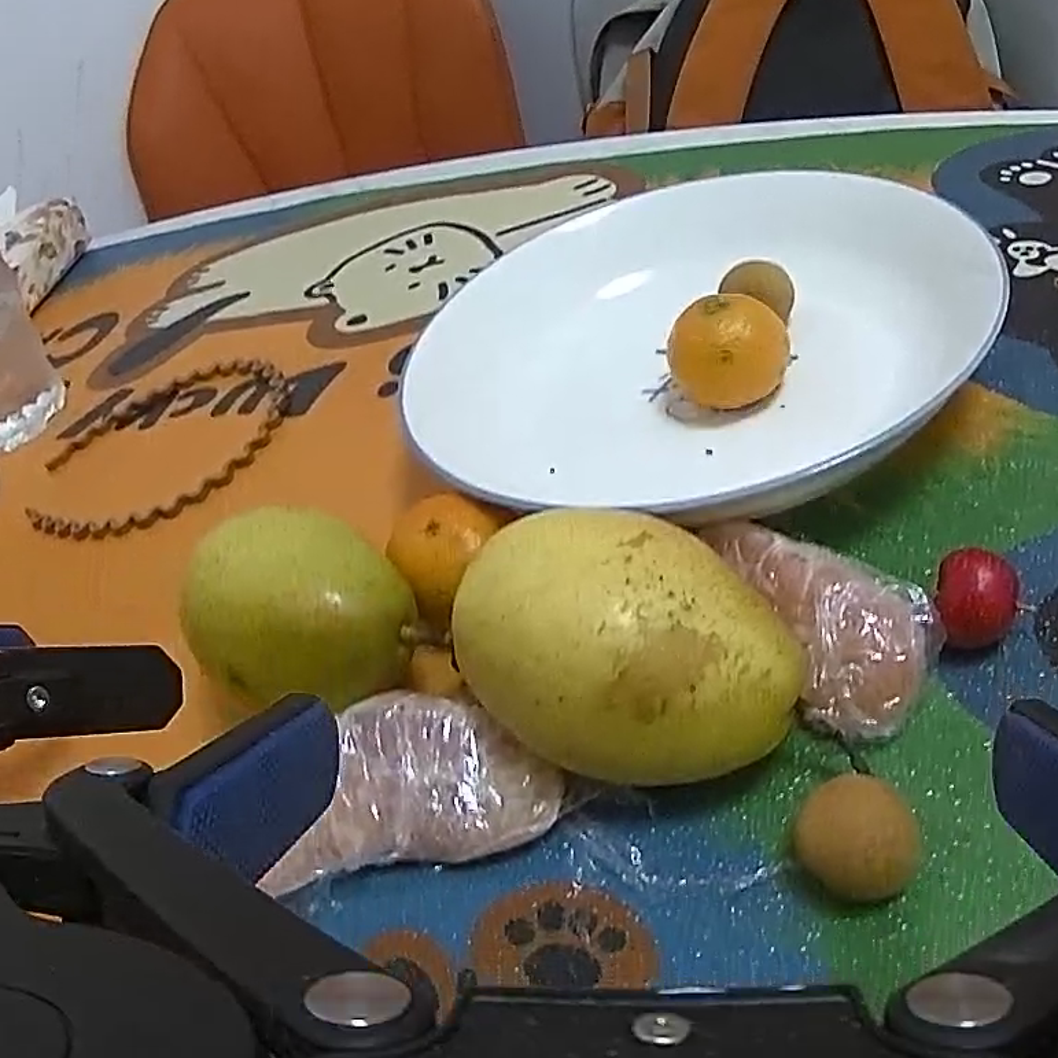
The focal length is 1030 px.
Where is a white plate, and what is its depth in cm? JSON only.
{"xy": [529, 386], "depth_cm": 37.4}
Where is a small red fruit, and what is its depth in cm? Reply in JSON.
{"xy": [977, 590], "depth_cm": 24.1}
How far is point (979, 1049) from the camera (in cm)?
5.2
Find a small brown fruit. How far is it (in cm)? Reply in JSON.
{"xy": [855, 837], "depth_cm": 19.7}
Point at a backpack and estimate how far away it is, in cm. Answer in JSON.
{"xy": [840, 14], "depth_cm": 76.0}
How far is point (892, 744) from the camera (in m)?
0.236
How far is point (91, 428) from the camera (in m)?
0.483
